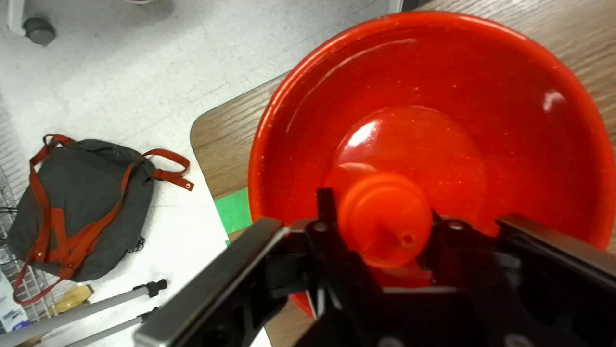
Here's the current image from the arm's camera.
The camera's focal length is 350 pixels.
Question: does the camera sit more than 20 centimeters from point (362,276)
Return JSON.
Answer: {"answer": false}

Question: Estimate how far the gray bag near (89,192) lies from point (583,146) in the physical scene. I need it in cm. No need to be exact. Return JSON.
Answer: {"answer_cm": 110}

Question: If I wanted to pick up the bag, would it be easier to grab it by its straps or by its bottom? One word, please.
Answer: Straps

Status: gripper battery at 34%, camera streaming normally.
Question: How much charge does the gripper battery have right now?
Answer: 34%

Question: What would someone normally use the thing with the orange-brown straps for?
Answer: Carrying personal belongings

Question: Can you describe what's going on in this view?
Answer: A black gripper is over a large, shiny red bowl on a wood-look surface, with a round orange-red object between its jaws. To the left, a dark gray bag with orange-brown straps rests on a pale floor. Some metal poles and part of a wire rack show near the lower left corner.

